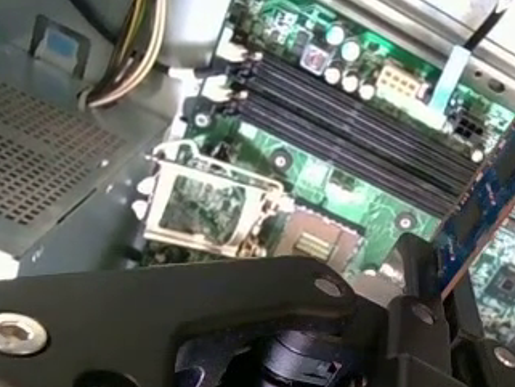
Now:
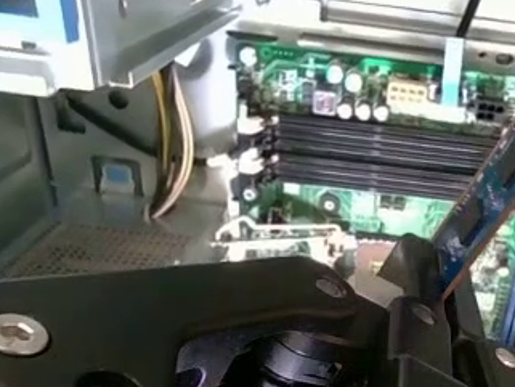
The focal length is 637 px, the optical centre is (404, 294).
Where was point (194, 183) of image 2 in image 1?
[146, 87]
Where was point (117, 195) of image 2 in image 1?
[54, 66]
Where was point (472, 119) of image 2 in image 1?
[448, 131]
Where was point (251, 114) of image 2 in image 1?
[234, 41]
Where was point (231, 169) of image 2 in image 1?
[191, 87]
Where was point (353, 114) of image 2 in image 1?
[339, 82]
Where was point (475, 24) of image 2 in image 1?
[483, 44]
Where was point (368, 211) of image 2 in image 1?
[316, 180]
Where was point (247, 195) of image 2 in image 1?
[199, 120]
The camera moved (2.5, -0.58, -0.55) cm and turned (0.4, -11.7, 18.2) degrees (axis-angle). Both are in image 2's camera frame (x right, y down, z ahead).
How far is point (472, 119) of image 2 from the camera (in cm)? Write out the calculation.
Same point in image 1: (448, 131)
Lens distortion: small
With the camera's turn undone = (448, 131) rotated by (-0.4, 11.7, -18.2) degrees = (525, 105)
Parallax in x = 525 − 472 = 53 px
Pixels from centre = 525 − 404 = 121 px
Depth = (focal length × move right − pixels from centre × move ahead) / parallax = (637 × 2.5 − 121 × (-0.55)) / 53 = (1592.5 − (-66.55)) / 53 = 1659.05 / 53 = 31.3 cm
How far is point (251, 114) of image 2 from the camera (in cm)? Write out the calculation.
Same point in image 1: (234, 41)
Lens distortion: small
With the camera's turn undone = (234, 41) rotated by (-0.4, 11.7, -18.2) degrees = (300, 100)
Parallax in x = 300 − 251 = 49 px
Pixels from centre = 300 − 404 = -104 px
Depth = (focal length × move right − pixels from centre × move ahead) / parallax = (637 × 2.5 − (-104) × (-0.55)) / 49 = (1592.5 − 57.2) / 49 = 1535.3 / 49 = 31.3 cm
